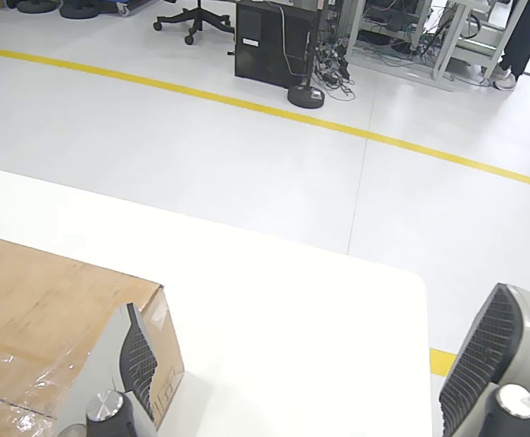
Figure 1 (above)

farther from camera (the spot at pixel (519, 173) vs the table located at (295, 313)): The spot at pixel (519, 173).
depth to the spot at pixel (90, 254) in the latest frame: 491 mm.
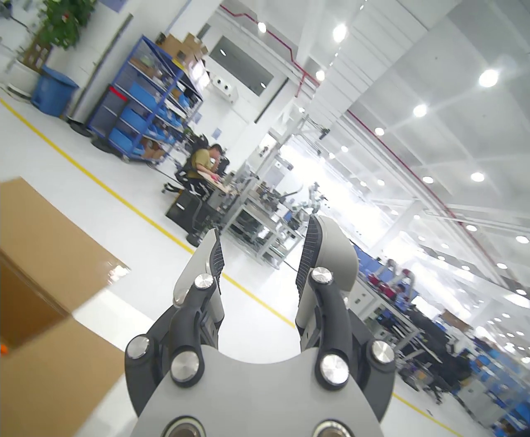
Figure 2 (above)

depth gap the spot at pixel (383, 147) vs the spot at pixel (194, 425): 3729 mm.
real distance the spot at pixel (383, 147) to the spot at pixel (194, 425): 4635 mm.
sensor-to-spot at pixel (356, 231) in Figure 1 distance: 1476 mm.
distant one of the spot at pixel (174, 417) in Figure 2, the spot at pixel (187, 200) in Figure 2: The spot at pixel (187, 200) in Figure 2.
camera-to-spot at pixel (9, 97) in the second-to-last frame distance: 2051 mm.
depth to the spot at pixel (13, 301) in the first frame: 252 mm.
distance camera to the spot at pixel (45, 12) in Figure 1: 3200 mm.
